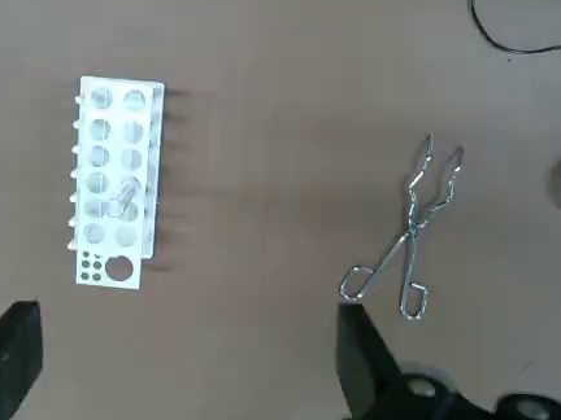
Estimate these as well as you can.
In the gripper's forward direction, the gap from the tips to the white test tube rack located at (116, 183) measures 36.9cm.
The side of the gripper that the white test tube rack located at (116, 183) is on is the left.
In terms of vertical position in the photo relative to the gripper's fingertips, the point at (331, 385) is further down.
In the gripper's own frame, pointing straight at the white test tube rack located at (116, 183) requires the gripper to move down.
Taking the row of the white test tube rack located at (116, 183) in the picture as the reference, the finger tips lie below it.
